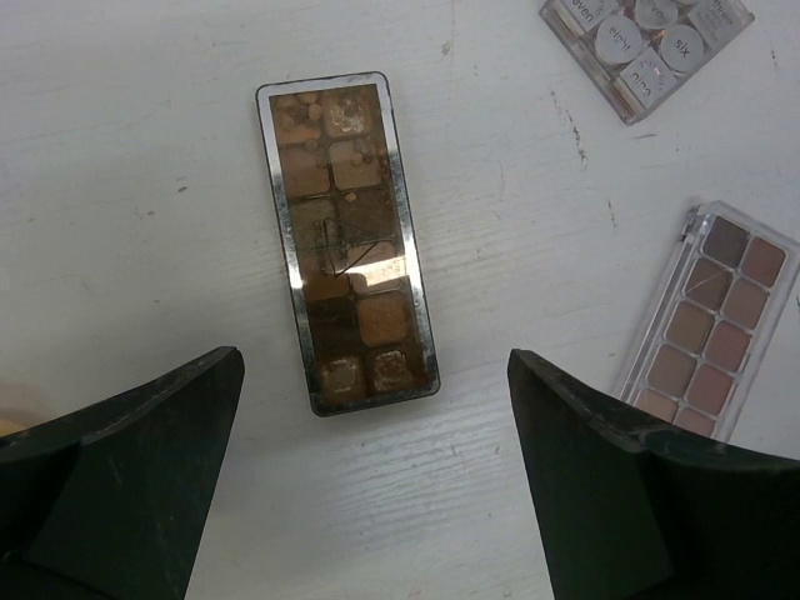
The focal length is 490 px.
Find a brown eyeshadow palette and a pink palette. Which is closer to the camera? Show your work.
Brown eyeshadow palette: pixel (348, 243), depth ≈ 19.4 cm
Pink palette: pixel (719, 319), depth ≈ 21.8 cm
Comparison: 19.4 < 21.8
Answer: brown eyeshadow palette
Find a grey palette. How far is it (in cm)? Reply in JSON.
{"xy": [644, 44], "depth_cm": 21.3}
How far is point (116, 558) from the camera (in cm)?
8.5
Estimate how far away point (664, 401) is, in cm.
21.5
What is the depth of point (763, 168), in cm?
22.5
